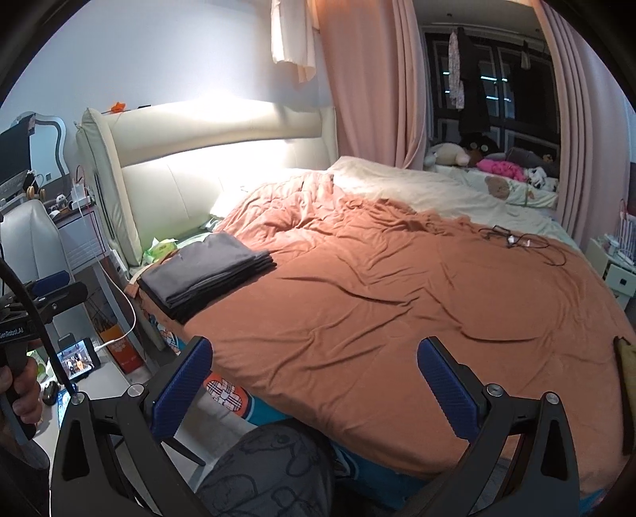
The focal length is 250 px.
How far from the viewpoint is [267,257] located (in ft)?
2.298

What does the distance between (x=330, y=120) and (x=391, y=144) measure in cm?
55.0

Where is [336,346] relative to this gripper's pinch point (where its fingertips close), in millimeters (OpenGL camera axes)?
(34, -92, -301)

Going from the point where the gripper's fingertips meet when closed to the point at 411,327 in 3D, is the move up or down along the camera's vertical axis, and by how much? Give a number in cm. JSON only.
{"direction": "down", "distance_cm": 7.0}

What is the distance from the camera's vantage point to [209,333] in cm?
46.7

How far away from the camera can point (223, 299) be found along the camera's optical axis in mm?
575

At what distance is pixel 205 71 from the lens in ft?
3.486

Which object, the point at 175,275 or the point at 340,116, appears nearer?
the point at 175,275

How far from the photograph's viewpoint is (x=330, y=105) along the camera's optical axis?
172.2 cm

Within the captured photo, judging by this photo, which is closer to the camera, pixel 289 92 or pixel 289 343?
pixel 289 343

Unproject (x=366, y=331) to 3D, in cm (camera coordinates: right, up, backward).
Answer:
(9.3, -11.0, -45.6)

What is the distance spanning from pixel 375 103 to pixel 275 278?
1.573 m

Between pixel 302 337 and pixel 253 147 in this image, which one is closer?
pixel 302 337

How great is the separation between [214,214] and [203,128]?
47.7 centimetres

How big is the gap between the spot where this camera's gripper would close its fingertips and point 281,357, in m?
0.308

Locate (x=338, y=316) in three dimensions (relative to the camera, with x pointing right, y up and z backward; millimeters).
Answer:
(43, -88, -505)

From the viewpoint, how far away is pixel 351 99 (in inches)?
62.59

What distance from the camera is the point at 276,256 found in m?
0.771

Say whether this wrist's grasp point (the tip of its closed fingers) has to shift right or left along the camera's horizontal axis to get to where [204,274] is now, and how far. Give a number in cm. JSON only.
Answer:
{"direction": "left", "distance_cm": 28.1}

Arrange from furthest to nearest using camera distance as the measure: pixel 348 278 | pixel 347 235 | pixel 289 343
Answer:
1. pixel 347 235
2. pixel 348 278
3. pixel 289 343

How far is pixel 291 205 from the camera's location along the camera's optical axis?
1124mm

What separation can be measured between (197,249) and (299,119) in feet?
4.708

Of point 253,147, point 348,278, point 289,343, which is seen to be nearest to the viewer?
point 289,343

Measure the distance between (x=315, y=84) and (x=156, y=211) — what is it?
1.667 metres

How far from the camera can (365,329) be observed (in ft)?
1.515

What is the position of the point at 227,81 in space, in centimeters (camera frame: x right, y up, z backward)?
(-56.3, 120.0, -120.2)

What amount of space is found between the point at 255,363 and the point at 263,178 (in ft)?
3.494
